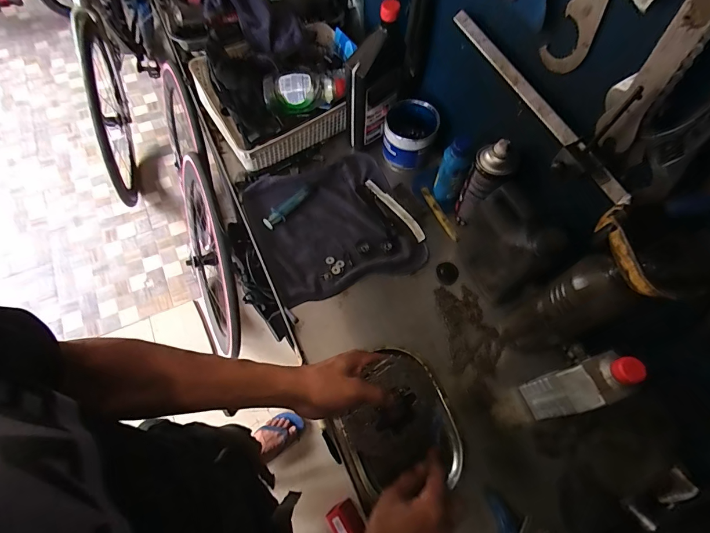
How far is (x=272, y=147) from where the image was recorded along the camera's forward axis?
27.93 inches

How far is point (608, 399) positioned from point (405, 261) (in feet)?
1.152

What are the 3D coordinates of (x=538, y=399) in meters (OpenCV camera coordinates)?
(0.260, 0.189, 0.540)

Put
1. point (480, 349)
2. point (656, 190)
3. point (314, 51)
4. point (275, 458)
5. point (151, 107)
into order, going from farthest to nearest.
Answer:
point (151, 107), point (275, 458), point (314, 51), point (480, 349), point (656, 190)

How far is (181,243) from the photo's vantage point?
5.425 feet

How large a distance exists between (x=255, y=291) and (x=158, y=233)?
0.986m

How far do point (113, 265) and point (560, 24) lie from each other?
1.680m

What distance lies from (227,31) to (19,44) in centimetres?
209.4

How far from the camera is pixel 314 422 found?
1348mm

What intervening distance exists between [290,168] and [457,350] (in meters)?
0.460

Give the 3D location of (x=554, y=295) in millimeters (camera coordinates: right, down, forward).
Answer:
(253, 37, 485)

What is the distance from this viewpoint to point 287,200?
2.308 ft

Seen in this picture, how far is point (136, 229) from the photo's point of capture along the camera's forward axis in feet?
5.463

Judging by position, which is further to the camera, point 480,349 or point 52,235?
point 52,235

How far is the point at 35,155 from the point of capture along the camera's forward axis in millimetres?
1795

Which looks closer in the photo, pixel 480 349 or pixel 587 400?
pixel 587 400

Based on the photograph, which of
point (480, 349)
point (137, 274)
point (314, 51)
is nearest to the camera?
point (480, 349)

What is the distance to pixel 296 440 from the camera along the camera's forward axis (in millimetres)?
1297

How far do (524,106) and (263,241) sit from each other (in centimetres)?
46.3

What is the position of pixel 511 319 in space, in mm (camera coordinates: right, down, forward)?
(244, 83, 593)

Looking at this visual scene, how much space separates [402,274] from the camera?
2.179 ft

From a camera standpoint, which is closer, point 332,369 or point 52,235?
point 332,369

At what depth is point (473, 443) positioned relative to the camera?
1.832ft
